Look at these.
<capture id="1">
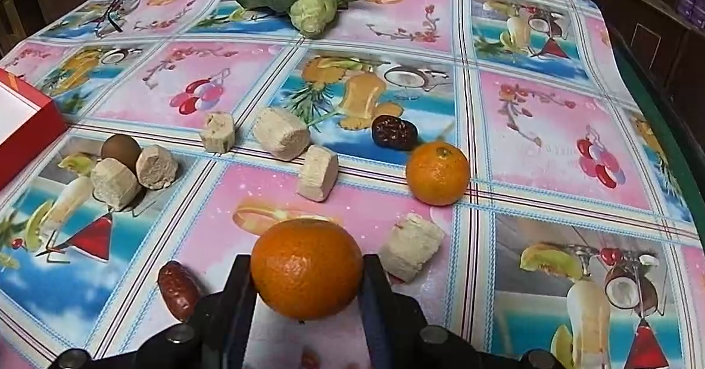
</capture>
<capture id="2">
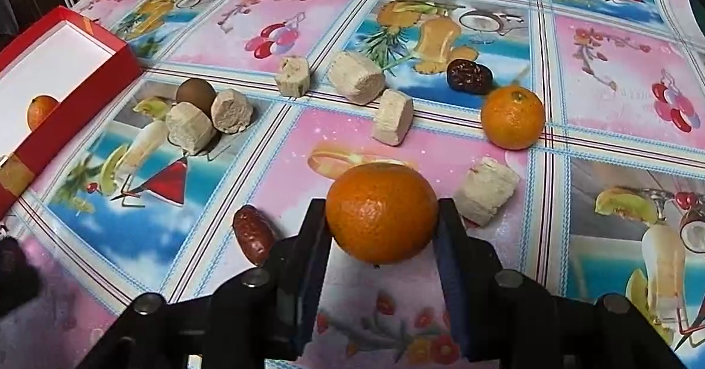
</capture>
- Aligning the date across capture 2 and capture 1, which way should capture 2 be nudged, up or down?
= down
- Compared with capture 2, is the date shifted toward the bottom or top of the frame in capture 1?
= bottom
